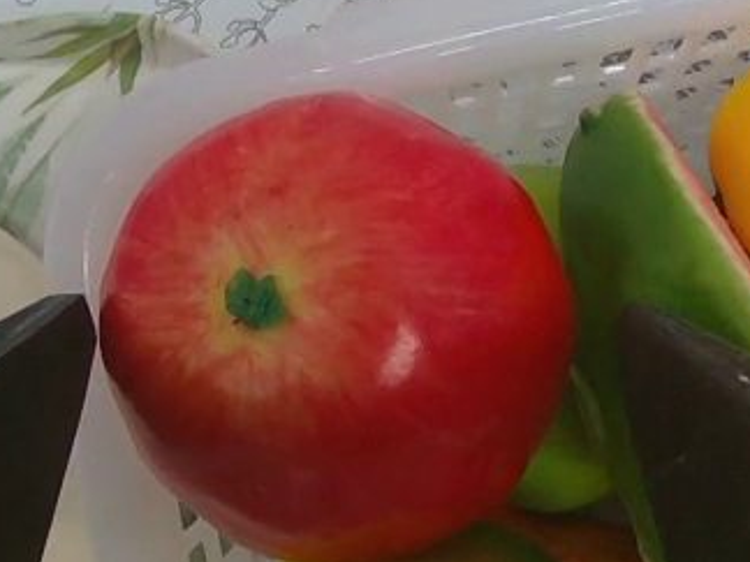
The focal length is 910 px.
| the watermelon slice distance along gripper axis | 15 mm |
| required lateral move for the watermelon slice | right |
